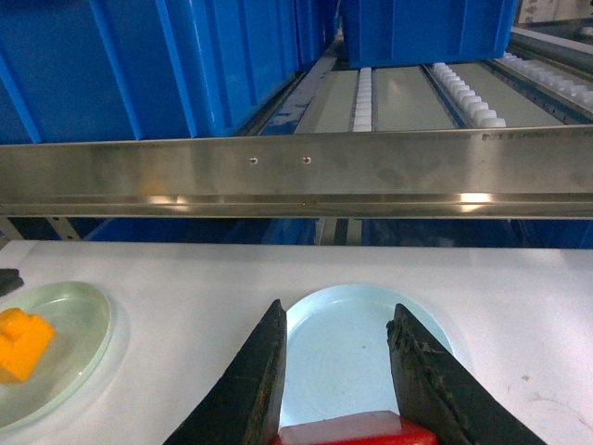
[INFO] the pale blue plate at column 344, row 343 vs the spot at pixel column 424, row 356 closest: The spot at pixel column 424, row 356.
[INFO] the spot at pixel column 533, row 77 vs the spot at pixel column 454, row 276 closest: The spot at pixel column 454, row 276.
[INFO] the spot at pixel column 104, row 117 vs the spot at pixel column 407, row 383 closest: The spot at pixel column 407, row 383.
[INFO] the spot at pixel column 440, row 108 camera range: 588 mm.
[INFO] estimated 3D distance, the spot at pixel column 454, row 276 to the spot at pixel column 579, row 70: 487 mm.
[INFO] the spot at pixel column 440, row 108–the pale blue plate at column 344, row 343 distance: 419 mm.
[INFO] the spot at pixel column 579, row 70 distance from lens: 625 mm.
